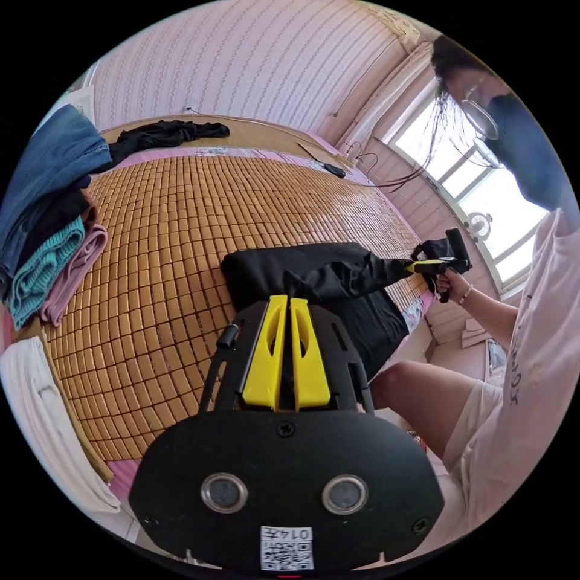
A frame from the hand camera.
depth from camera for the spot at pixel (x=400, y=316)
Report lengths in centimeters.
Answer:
47.8 cm
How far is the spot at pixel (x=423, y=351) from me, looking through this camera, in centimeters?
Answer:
132.1 cm
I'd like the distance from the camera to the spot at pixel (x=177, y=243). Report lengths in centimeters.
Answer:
30.9 cm
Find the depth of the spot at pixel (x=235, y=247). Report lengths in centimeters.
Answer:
36.4 cm
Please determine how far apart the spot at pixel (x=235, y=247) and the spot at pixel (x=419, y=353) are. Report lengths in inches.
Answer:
68.9 in
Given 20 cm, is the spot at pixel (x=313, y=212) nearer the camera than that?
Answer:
Nope
